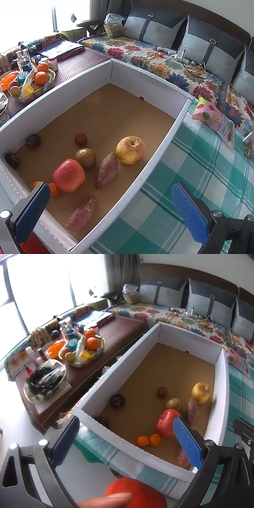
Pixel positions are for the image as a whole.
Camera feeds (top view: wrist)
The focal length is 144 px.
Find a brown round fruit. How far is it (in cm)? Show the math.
Location: (86, 158)
Edges: (79, 149), (93, 165)
Size in pixels = √((93 - 79)² + (165 - 149)²) = 21 px
Physical size ≈ 4.7 cm
Distance from the camera = focal length · physical size / size in pixels = 144 · 4.7 / 21 = 32.2 cm
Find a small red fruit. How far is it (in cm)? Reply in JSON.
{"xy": [80, 139], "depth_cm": 34.4}
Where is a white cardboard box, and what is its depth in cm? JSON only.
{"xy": [154, 163], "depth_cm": 24.0}
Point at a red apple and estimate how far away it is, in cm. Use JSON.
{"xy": [69, 175], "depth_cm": 25.7}
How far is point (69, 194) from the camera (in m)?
0.291
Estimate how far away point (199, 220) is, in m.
0.064
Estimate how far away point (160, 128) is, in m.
0.408
